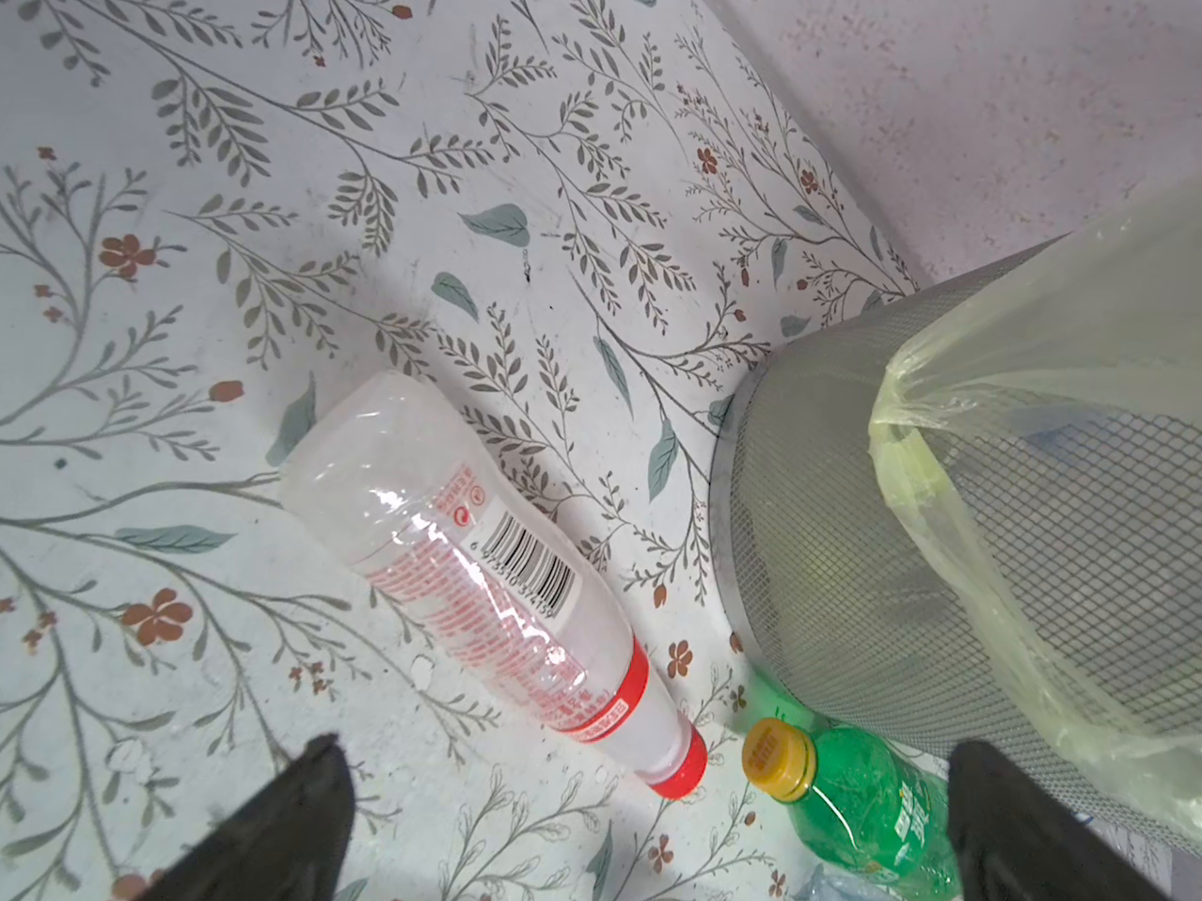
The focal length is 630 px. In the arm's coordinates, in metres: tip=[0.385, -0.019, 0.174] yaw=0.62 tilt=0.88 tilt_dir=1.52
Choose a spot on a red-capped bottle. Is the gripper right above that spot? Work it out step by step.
Red-capped bottle: at (491, 582)
Where the gripper would land: (385, 640)
Offset right in the image ≈ 0.015 m
Offset up in the image ≈ 0.021 m
Image right, in the arm's axes = (cos(yaw), sin(yaw)) = (cos(0.62), sin(0.62)) = (0.814, 0.581)
Image up, in the arm's axes = (-sin(yaw), cos(yaw)) = (-0.581, 0.814)
Move = offset right × image right + offset up × image up = 0.015 × (0.814, 0.581) + 0.021 × (-0.581, 0.814) = (0.000, 0.026) m
New position = tip + move = (0.385, -0.019) + (0.000, 0.026) = (0.385, 0.007) m
Distance to move = √(0.000² + 0.026²) = 0.026 m
Lined up (within 0.02 m)? 0.026 ≥ 0.02, so no
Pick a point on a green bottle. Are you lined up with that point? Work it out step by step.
Green bottle: at (872, 806)
Where the gripper would land: (385, 640)
Offset right in the image ≈ 0.213 m
Offset up in the image ≈ -0.084 m
Image right, in the arm's axes = (cos(yaw), sin(yaw)) = (cos(0.62), sin(0.62)) = (0.814, 0.581)
Image up, in the arm's axes = (-sin(yaw), cos(yaw)) = (-0.581, 0.814)
Move = offset right × image right + offset up × image up = 0.213 × (0.814, 0.581) + (-0.084) × (-0.581, 0.814) = (0.222, 0.055) m
New position = tip + move = (0.385, -0.019) + (0.222, 0.055) = (0.607, 0.036) m
Distance to move = √(0.222² + 0.055²) = 0.229 m
Lined up (within 0.02 m)? 0.229 ≥ 0.02, so no
